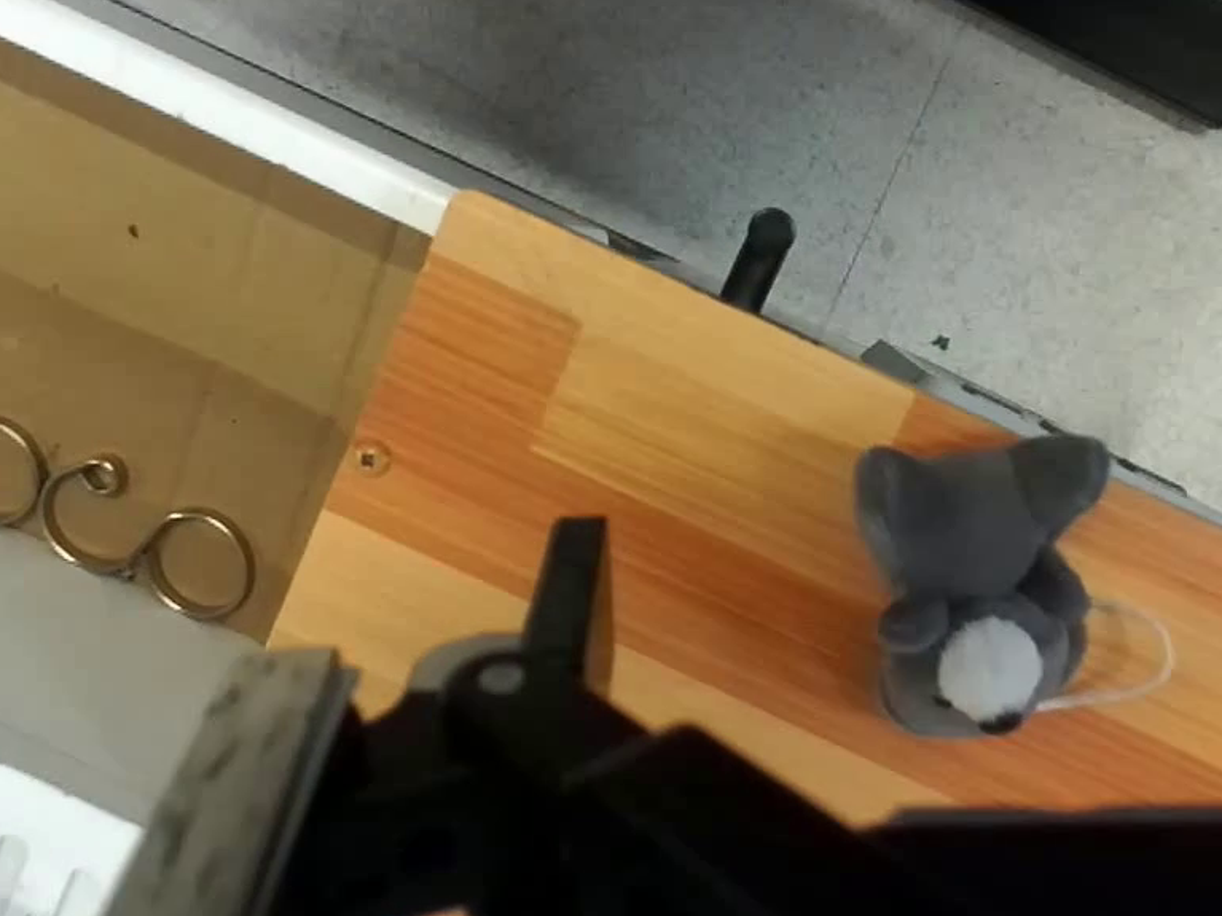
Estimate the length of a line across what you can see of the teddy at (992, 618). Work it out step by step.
Actual span ≈ 5.1 cm
Endpoints: (981, 451), (1001, 734)
Span in the image = √((1001 − 981)² + (734 − 451)²) = 284 px
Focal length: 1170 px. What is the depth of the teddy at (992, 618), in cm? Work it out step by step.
Depth = focal length × actual span ÷ span in the image = 1170 × 5.1 ÷ 284 = 21.0 cm
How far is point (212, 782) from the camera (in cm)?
9.8
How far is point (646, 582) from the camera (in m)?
0.25
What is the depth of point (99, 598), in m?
0.36
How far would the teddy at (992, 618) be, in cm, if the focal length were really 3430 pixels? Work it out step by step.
Depth = focal length × actual span ÷ span in the image = 3430 × 5.1 ÷ 284 = 61.6 cm
